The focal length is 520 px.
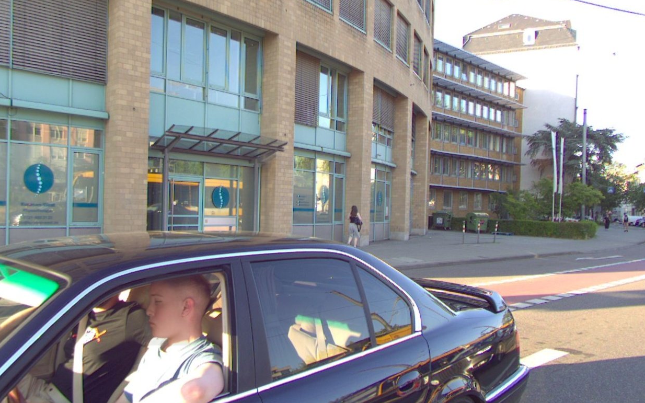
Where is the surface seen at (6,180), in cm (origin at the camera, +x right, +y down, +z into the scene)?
(-727, -48, 1118)

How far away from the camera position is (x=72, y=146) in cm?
1225

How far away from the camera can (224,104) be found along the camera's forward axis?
15.8 metres

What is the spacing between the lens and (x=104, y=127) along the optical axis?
1278 centimetres

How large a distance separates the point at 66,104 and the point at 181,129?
330 cm

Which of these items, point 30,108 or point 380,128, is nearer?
point 30,108

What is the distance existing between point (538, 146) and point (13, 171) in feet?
183

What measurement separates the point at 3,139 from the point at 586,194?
136 ft

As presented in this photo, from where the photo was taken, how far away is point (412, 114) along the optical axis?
26544mm

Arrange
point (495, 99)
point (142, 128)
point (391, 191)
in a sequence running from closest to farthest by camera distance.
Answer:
point (142, 128)
point (391, 191)
point (495, 99)

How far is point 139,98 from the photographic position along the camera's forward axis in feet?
41.8

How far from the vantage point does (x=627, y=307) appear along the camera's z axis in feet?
30.7

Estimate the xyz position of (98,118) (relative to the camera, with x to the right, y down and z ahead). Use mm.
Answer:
(-5720, -2035, 12688)

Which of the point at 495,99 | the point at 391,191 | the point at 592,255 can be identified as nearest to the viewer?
the point at 592,255

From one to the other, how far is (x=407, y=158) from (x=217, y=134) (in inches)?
503

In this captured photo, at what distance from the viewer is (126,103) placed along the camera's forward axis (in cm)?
1250

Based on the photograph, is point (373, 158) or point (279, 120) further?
point (373, 158)

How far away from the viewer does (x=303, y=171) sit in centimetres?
1884

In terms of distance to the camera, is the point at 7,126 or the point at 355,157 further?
the point at 355,157

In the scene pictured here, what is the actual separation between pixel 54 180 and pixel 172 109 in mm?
3845

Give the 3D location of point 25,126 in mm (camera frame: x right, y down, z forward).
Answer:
(-7785, -1911, 12848)

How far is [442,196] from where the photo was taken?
167 ft

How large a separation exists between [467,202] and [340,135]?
3681 cm
